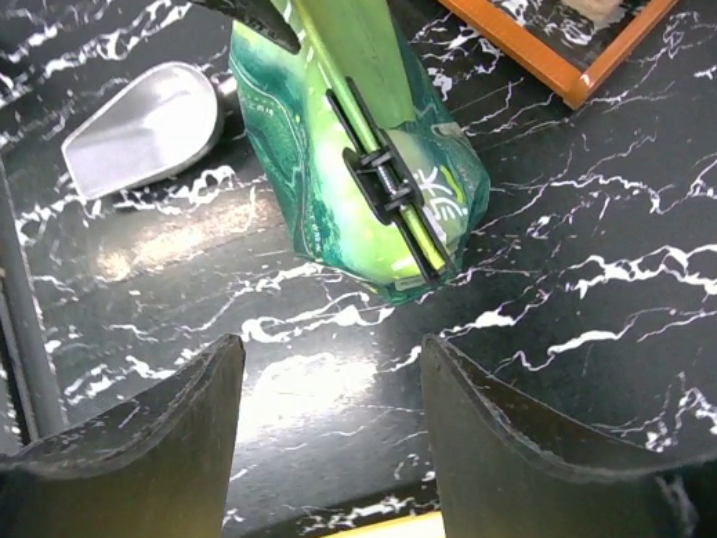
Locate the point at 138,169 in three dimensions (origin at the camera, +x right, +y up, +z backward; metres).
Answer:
(-0.184, 0.083, -0.447)

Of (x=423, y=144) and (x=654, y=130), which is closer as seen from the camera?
(x=423, y=144)

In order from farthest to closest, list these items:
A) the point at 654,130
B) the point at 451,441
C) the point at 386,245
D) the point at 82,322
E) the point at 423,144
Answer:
1. the point at 82,322
2. the point at 654,130
3. the point at 423,144
4. the point at 386,245
5. the point at 451,441

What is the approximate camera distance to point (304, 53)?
272mm

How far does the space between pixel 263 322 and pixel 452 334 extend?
0.148 meters

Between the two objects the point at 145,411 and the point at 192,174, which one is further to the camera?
the point at 192,174

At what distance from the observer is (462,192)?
297mm

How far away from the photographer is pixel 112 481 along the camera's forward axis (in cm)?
6.2

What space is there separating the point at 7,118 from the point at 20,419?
0.270 m

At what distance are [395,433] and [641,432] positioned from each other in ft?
0.577

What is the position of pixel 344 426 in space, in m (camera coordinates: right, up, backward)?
(-0.011, -0.121, -0.412)

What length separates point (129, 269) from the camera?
449mm

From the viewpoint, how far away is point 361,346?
41.8 centimetres

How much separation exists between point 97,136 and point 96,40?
0.103 metres

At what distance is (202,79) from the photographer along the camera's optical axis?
421 millimetres

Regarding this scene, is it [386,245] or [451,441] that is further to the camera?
[386,245]

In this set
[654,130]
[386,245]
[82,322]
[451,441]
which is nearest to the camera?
[451,441]

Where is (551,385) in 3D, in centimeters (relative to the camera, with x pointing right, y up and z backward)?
(14.2, -8.5, -39.9)

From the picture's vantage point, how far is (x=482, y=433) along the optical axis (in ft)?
0.291

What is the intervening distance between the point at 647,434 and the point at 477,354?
131 millimetres

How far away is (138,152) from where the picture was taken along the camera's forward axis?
450 mm

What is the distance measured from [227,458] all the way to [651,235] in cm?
38.0

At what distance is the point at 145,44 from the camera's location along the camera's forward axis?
1.551 ft
